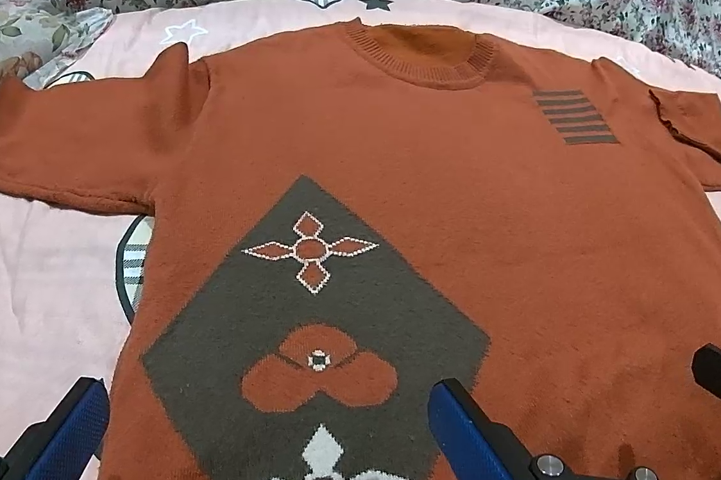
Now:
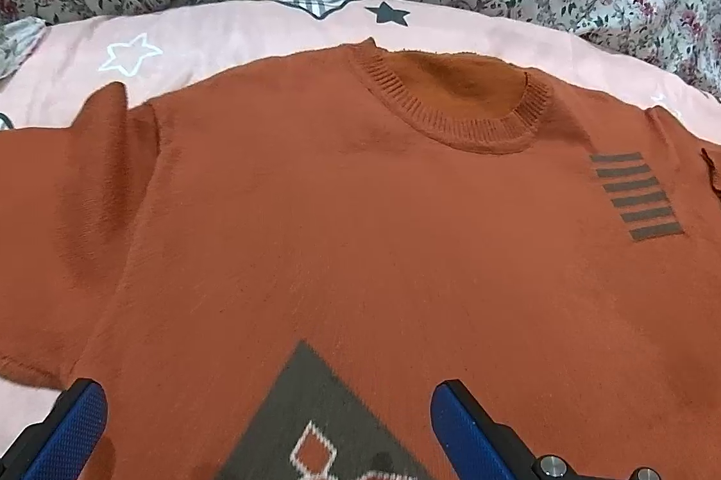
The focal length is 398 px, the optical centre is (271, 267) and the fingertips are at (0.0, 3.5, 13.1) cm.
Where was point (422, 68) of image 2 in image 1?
[394, 36]
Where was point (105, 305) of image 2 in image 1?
[175, 164]
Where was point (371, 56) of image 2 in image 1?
[357, 29]
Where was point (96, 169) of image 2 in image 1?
[168, 93]
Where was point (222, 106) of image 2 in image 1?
[252, 61]
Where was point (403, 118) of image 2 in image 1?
[379, 67]
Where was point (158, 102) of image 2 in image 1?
[209, 59]
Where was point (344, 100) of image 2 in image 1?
[337, 57]
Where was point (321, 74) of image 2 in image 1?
[320, 41]
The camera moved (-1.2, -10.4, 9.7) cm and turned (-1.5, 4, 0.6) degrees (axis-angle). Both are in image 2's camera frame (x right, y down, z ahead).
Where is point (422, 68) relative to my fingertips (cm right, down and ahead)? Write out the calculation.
Same point in image 1: (394, 36)
Lens distortion: too large to triangulate
Estimated depth: about 26.3 cm
Right of the camera: about 11.6 cm
Down from the camera: about -15.3 cm
Offset = (right, down, depth) - fingertips = (11.6, -15.3, 26.3) - (0.0, 3.5, 13.1) = (11.6, -18.8, 13.2) cm
Would the fingertips close on that exact spot? no
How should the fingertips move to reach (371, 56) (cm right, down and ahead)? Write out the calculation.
Same point in image 1: (357, 29)
Lens distortion: too large to triangulate
Estimated depth: about 26.5 cm
Right of the camera: about 7.6 cm
Down from the camera: about -16.0 cm
Offset = (right, down, depth) - fingertips = (7.6, -16.0, 26.5) - (0.0, 3.5, 13.1) = (7.6, -19.5, 13.4) cm
Would the fingertips close on that exact spot? no
